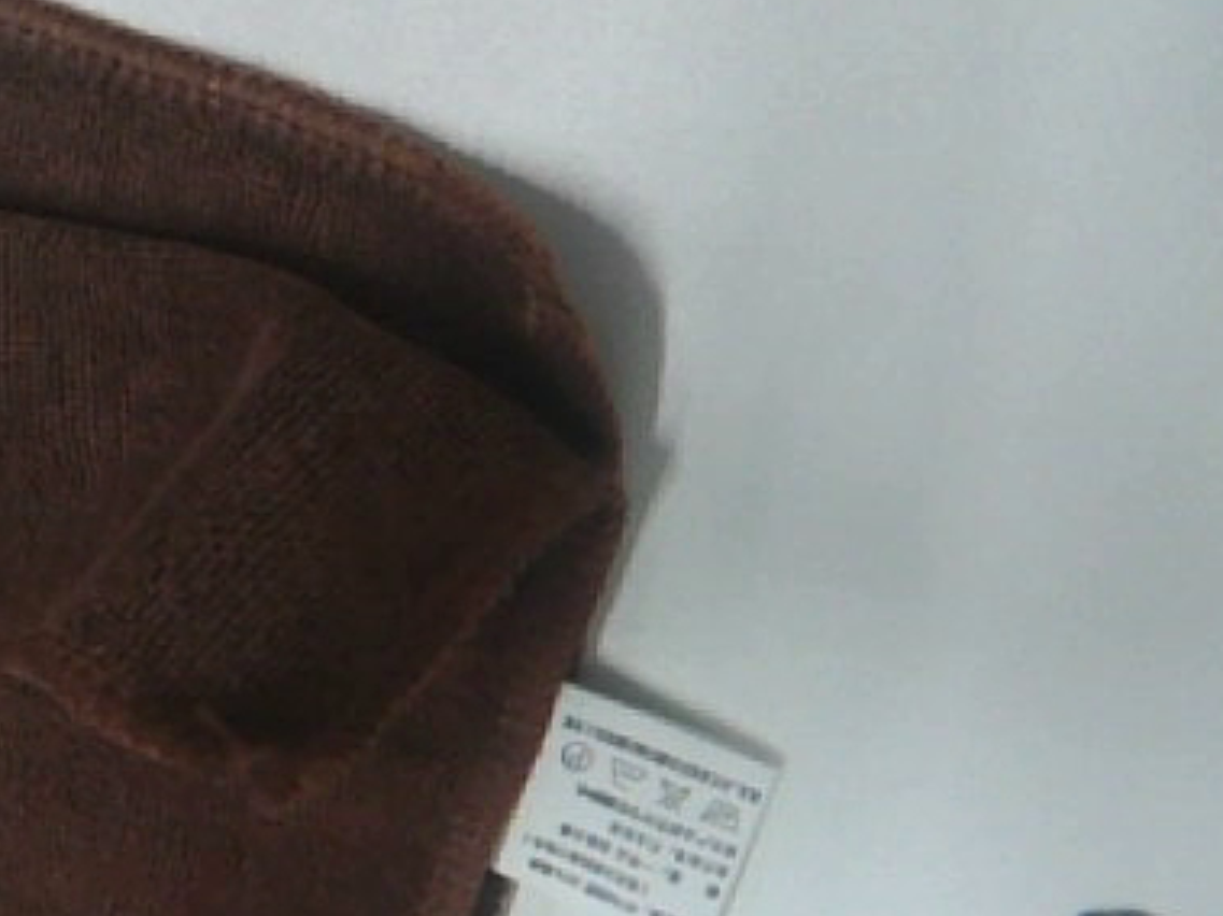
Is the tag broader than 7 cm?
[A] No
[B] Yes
[A] No

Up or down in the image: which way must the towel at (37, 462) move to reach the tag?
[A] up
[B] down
[B] down

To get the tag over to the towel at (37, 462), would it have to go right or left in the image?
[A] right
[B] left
[B] left

